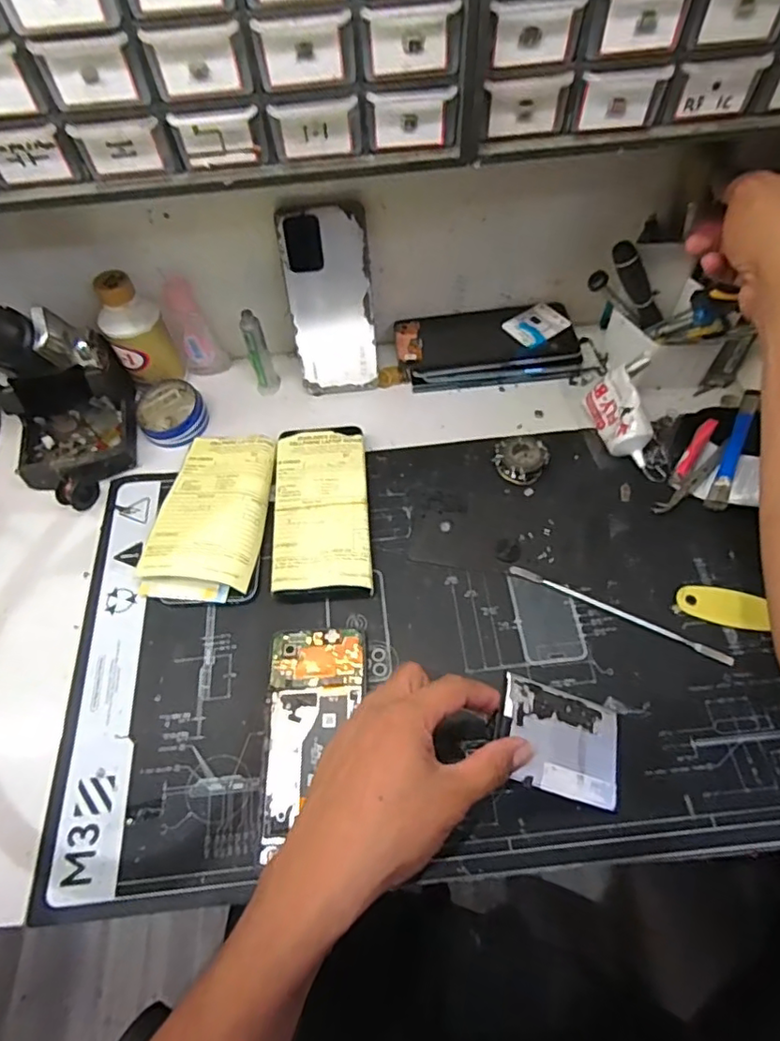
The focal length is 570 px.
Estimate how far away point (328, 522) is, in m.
0.478
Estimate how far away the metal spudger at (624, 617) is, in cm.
44.1
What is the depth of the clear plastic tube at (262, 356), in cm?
55.2
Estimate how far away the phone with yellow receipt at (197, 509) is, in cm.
48.8
